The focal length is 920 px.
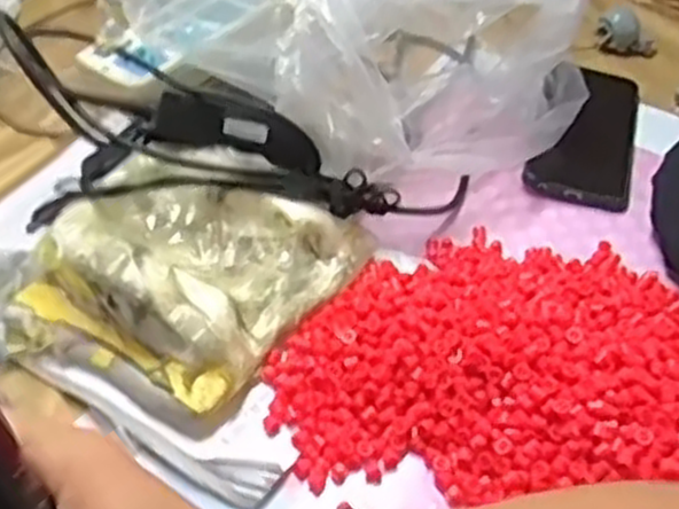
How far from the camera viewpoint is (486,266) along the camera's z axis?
62.0 centimetres

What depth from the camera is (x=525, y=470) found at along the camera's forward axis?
19.84 inches

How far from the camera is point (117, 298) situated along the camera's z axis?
525mm

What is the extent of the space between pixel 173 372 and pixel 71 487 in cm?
26.1

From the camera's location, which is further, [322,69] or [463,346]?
[322,69]

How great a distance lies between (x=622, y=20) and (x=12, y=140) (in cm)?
56.7

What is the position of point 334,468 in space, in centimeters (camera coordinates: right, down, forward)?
(-0.3, 11.9, 51.3)

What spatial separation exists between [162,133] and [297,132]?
0.308ft

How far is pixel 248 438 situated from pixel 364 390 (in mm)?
73

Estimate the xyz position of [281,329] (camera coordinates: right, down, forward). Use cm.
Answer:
(-3.5, 4.6, 56.1)

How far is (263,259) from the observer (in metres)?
0.596

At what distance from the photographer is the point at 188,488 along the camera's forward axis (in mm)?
507

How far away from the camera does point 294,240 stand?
1.962ft

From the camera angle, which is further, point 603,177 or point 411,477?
point 603,177

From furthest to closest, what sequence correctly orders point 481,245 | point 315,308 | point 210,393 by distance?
point 481,245 > point 315,308 > point 210,393

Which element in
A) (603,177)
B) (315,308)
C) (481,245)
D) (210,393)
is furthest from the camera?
(603,177)

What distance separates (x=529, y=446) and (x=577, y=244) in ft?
0.709

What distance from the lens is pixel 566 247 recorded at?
0.680 meters

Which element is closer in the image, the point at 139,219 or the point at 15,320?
the point at 15,320

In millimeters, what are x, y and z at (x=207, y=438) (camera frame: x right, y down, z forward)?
(-74, 103, 511)

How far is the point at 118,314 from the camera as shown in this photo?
526 mm

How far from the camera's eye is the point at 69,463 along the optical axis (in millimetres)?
265

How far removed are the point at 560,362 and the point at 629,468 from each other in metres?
0.071
